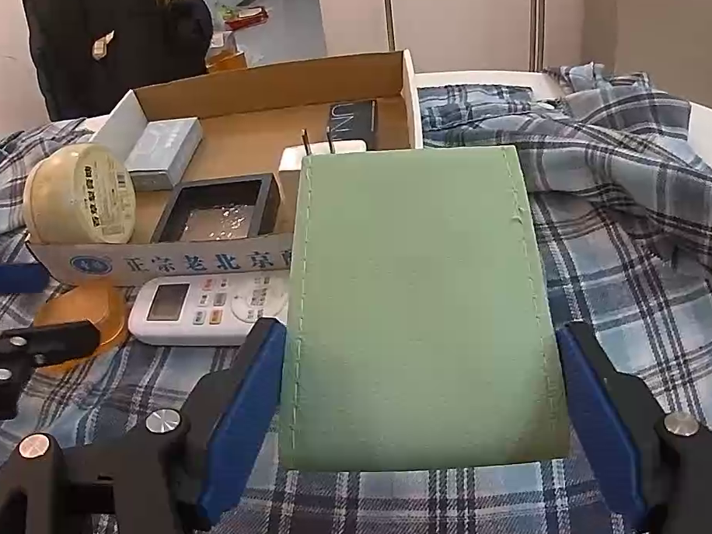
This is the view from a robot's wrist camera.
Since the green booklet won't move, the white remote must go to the right in the image to meet it.
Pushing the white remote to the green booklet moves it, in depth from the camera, closer
